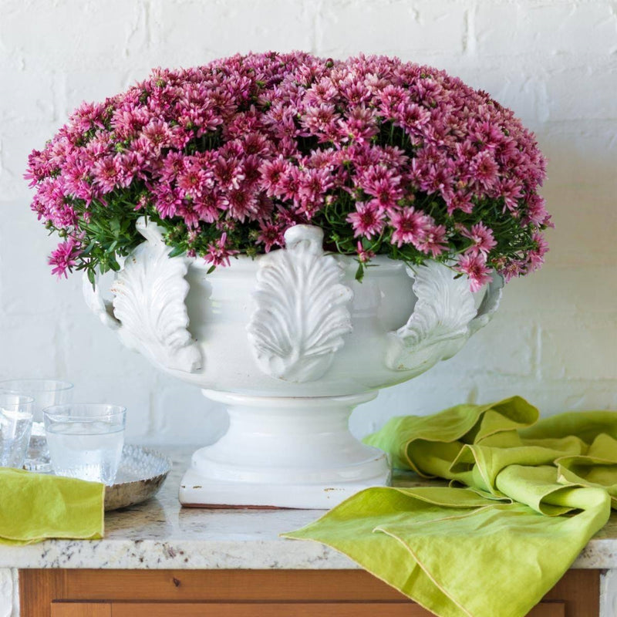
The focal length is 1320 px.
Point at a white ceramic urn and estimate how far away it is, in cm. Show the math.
Location: (290, 355)
Opposite edges: (123, 342), (460, 348)
Size in the image = sqrt((460 - 123)^2 + (348 - 342)^2) = 337 px
True size: about 34.2 cm
Depth = focal length * true size / size in the image = 1320 * 34.2 / 337 = 134.0 cm
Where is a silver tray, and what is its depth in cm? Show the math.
Location: (136, 477)
Opposite edges: (106, 510), (159, 453)
Size in the image = sqrt((159 - 106)^2 + (510 - 453)^2) = 78 px
True size: about 8.7 cm
Depth = focal length * true size / size in the image = 1320 * 8.7 / 78 = 147.2 cm
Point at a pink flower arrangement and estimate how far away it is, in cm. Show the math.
Location: (295, 167)
Opposite edges: (29, 163), (542, 171)
Size in the image = sqrt((542 - 29)^2 + (171 - 163)^2) = 513 px
True size: about 50.1 cm
Depth = focal length * true size / size in the image = 1320 * 50.1 / 513 = 128.9 cm
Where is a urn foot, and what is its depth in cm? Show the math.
Location: (284, 455)
Opposite edges: (186, 472), (382, 452)
Size in the image = sqrt((382 - 186)^2 + (472 - 452)^2) = 197 px
True size: about 21.1 cm
Depth = focal length * true size / size in the image = 1320 * 21.1 / 197 = 141.4 cm
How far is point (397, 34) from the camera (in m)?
1.696
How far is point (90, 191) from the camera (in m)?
1.290
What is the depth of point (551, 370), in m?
1.731
